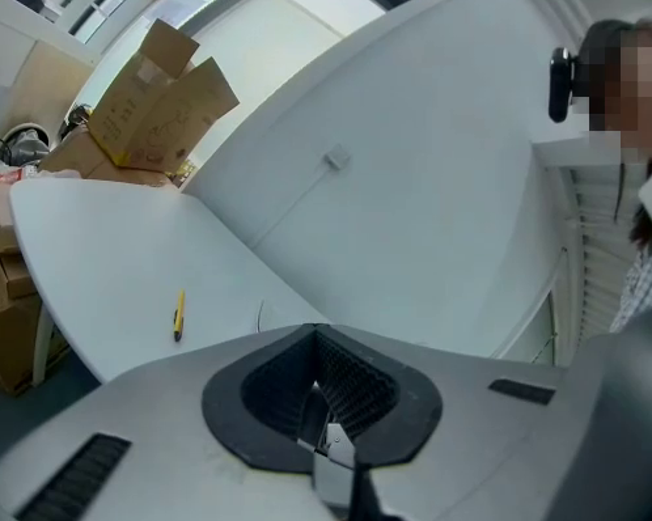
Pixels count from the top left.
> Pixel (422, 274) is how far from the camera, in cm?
94.2 cm
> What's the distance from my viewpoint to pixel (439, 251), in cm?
92.3 cm
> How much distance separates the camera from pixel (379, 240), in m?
0.852 m
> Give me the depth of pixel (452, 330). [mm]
1109 mm
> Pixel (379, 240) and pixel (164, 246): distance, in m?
0.770 m
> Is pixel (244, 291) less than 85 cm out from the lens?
yes
